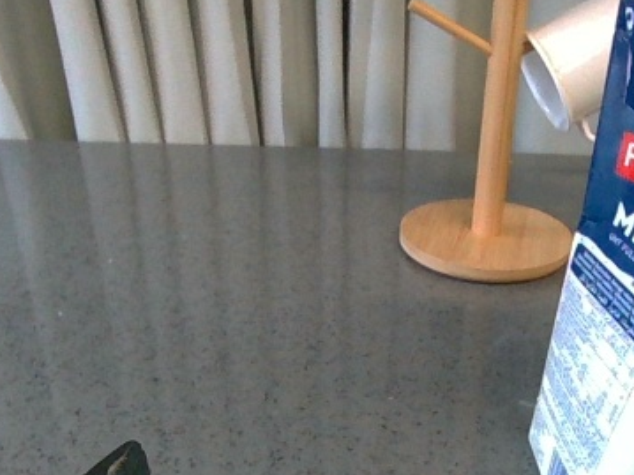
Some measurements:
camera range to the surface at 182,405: 35.4 cm.
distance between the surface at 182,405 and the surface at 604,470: 20.4 cm.
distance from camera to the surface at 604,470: 24.5 cm.
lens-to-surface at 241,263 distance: 50.2 cm.
